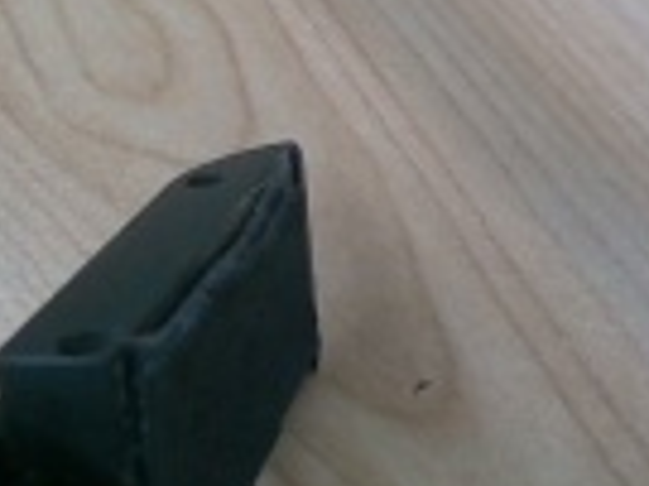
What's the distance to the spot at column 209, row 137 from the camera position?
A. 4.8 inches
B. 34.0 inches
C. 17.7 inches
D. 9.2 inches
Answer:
A
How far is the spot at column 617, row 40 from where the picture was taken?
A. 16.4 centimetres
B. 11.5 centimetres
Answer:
B
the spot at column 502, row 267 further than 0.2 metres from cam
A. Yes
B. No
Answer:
B
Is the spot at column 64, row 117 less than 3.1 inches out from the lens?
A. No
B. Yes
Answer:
A
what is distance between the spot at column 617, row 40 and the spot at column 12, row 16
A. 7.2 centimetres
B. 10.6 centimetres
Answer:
A
